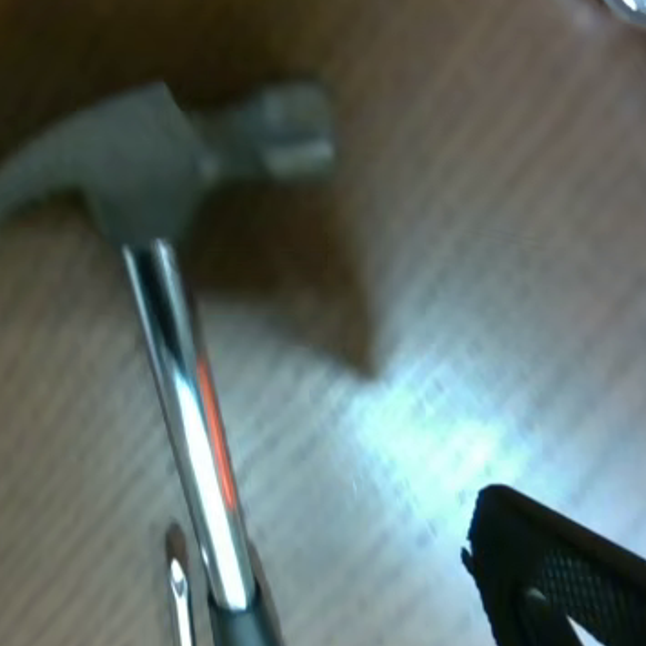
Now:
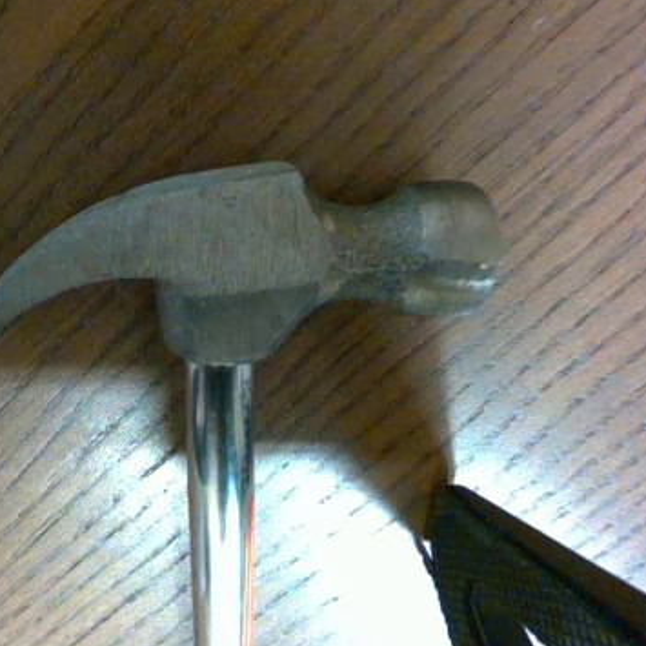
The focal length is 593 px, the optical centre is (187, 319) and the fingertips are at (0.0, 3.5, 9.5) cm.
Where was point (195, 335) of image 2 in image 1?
[116, 226]
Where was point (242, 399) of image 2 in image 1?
[172, 279]
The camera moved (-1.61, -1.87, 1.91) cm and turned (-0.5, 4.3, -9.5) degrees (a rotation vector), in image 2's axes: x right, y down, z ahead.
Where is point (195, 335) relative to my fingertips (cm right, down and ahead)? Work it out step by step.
In image 1: (116, 226)
Lens distortion: small
With the camera's turn undone = (116, 226) rotated by (0.5, -4.3, 9.5) degrees = (87, 205)
Disparity in y = 205 - 335 = -130 px
Pixels from centre = 205 - 319 = -114 px
Depth = (focal length * move down - pixels from centre * move ahead) / disparity = (593 * (-1.87) - (-114) * 1.91) / (-130) = (-1108.91 - (-217.74)) / (-130) = -891.17 / (-130) = 6.9 cm
Right of the camera = (x - centre x) * depth / focal length = (195 - 187) * 6.9 / 593 = 0.1 cm
Down from the camera = (y - centre y) * depth / focal length = (335 - 319) * 6.9 / 593 = 0.2 cm
From the fingertips = (right, down, depth) - fingertips = (0.1, 0.2, 6.9) - (0.0, 3.5, 9.5) = (0.1, -3.3, -2.6) cm
If I closed now, would that point be between the fingertips? no
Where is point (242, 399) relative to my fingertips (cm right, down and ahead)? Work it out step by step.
In image 1: (172, 279)
Lens distortion: small
With the camera's turn undone = (172, 279) rotated by (0.5, -4.3, 9.5) degrees = (135, 268)
Disparity in y = 268 - 399 = -131 px
Pixels from centre = 268 - 319 = -51 px
Depth = (focal length * move down - pixels from centre * move ahead) / disparity = (593 * (-1.87) - (-51) * 1.91) / (-131) = (-1108.91 - (-97.41)) / (-131) = -1011.5 / (-131) = 7.7 cm
Right of the camera = (x - centre x) * depth / focal length = (242 - 187) * 7.7 / 593 = 0.7 cm
Down from the camera = (y - centre y) * depth / focal length = (399 - 319) * 7.7 / 593 = 1.0 cm
From the fingertips = (right, down, depth) - fingertips = (0.7, 1.0, 7.7) - (0.0, 3.5, 9.5) = (0.7, -2.5, -1.8) cm
If I closed now, would that point be between the fingertips? no
